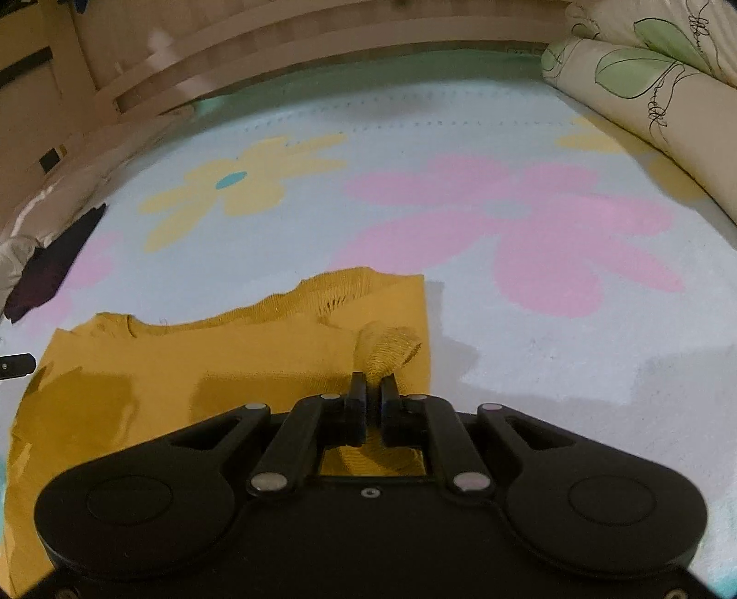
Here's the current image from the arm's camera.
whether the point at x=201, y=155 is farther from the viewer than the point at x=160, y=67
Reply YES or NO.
NO
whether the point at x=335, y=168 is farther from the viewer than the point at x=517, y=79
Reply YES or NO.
NO
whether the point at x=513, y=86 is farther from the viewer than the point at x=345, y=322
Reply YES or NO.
YES
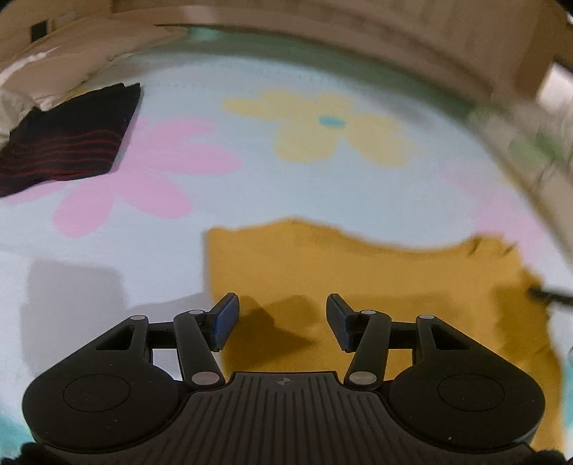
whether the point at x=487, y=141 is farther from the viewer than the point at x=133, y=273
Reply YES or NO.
YES
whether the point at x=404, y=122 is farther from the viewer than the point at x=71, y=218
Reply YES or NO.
YES
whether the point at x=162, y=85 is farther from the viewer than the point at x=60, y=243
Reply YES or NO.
YES
